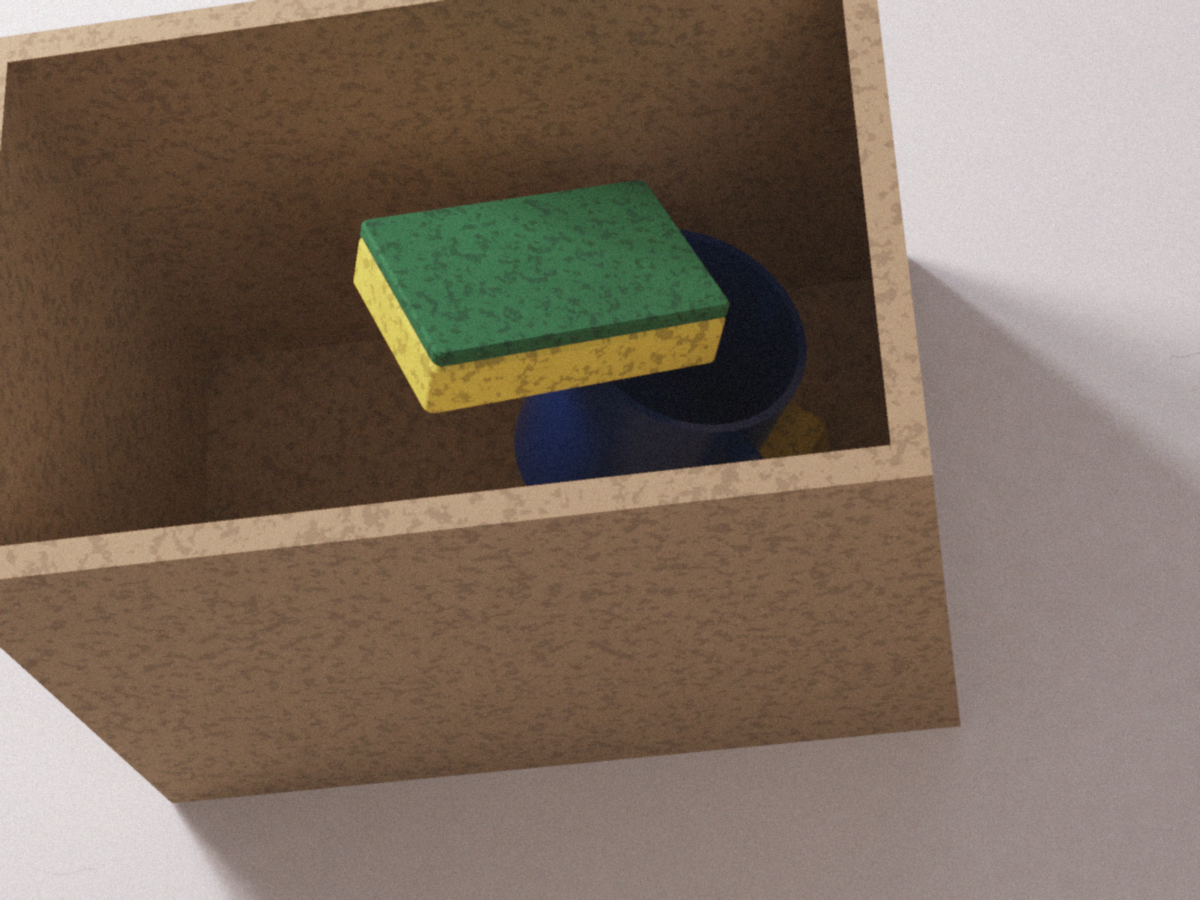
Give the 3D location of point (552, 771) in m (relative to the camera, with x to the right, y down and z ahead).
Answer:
(-0.018, 0.120, 0.901)

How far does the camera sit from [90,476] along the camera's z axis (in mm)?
842

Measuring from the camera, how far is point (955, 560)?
35.81 inches

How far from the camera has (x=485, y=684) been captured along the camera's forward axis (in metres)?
0.82

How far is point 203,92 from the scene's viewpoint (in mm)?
829

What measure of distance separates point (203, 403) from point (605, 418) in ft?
0.79

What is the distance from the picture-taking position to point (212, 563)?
720 mm

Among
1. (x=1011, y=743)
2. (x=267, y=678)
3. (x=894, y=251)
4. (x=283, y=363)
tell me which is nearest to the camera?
(x=894, y=251)

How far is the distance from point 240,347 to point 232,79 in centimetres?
19.1

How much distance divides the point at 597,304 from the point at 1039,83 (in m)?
0.31

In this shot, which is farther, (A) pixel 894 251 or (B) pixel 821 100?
(B) pixel 821 100

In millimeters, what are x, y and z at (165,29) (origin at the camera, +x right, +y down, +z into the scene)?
(-144, -140, 802)

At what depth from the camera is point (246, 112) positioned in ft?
2.76

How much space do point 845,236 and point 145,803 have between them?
13.63 inches

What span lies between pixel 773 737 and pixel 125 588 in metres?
0.26

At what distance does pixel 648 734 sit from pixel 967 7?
1.147ft

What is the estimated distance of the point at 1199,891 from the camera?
2.760 feet

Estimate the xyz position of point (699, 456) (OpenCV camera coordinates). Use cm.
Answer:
(3.3, 0.2, 81.2)

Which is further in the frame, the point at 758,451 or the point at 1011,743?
the point at 1011,743

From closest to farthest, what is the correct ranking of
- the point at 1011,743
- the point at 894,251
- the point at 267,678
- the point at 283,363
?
1. the point at 894,251
2. the point at 267,678
3. the point at 1011,743
4. the point at 283,363

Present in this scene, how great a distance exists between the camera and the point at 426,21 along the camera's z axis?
2.617 feet

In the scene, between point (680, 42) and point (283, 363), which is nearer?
point (680, 42)

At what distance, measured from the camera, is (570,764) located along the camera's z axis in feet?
2.96
